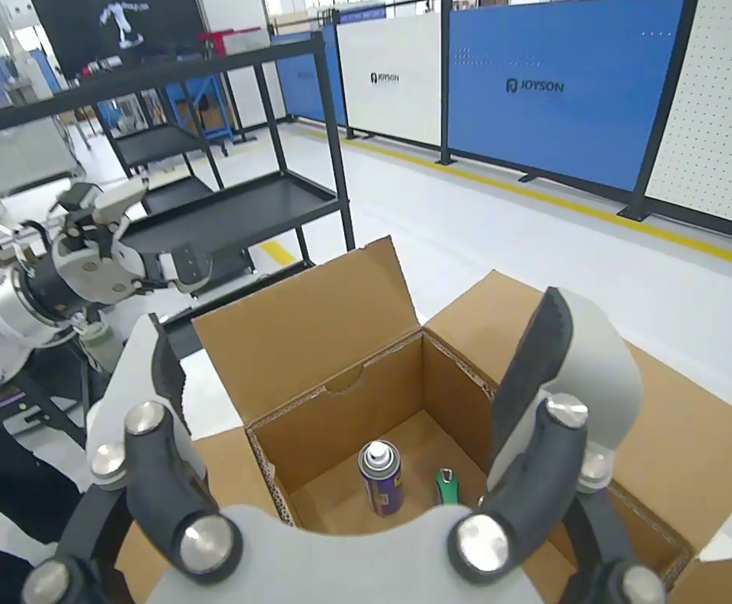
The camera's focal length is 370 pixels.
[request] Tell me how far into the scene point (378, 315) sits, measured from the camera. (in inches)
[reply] 16.6 in
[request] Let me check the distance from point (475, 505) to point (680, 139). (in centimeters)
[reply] 222.6 cm
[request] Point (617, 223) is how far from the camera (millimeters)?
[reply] 1990 mm
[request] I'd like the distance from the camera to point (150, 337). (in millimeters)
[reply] 103 mm
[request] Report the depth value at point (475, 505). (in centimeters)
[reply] 43.7 cm
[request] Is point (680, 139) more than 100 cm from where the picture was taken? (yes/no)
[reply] yes
